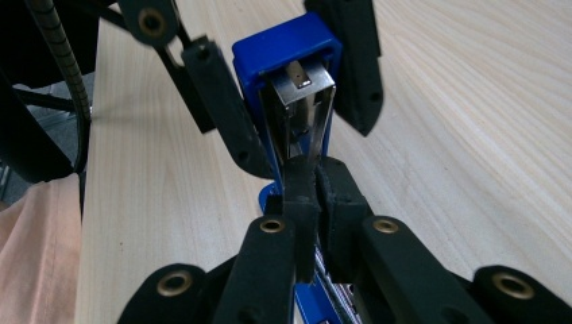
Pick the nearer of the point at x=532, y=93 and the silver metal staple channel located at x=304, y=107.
The silver metal staple channel located at x=304, y=107.
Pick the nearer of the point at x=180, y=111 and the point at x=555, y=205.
The point at x=555, y=205.
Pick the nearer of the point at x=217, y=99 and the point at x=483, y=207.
The point at x=217, y=99.
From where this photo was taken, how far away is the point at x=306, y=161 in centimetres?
Roughly 8.5 centimeters.
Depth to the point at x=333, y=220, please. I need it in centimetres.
Roughly 6.9 centimeters.
